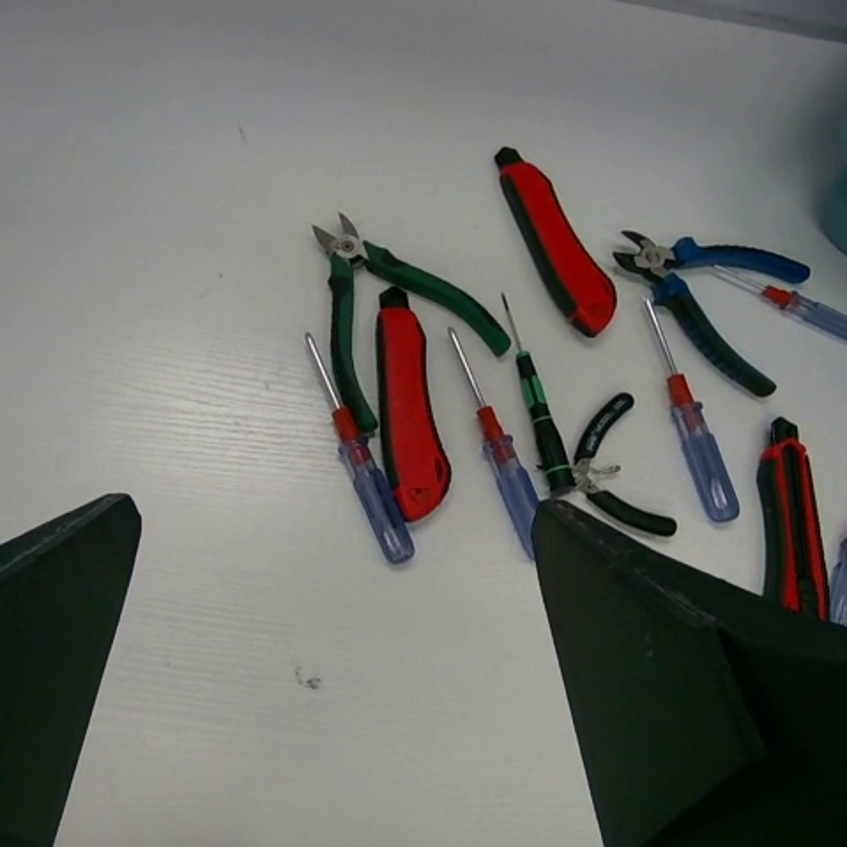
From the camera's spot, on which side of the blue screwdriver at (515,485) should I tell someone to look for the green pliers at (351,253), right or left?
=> left
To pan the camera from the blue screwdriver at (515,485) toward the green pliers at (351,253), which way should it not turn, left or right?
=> right
